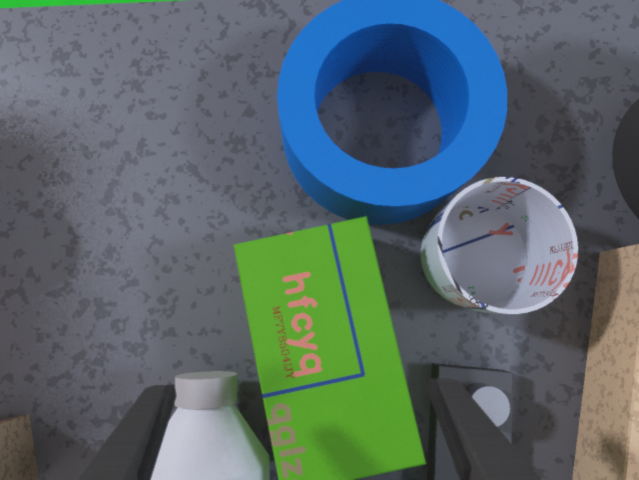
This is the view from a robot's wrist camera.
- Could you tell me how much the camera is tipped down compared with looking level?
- 81 degrees
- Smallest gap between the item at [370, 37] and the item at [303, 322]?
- 0.007 m
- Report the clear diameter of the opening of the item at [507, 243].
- 0.061 m
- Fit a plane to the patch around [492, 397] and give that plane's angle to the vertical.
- 90 degrees
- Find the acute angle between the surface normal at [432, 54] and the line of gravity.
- 90 degrees
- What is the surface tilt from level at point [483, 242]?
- 0 degrees
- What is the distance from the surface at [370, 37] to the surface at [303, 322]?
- 0.153 m
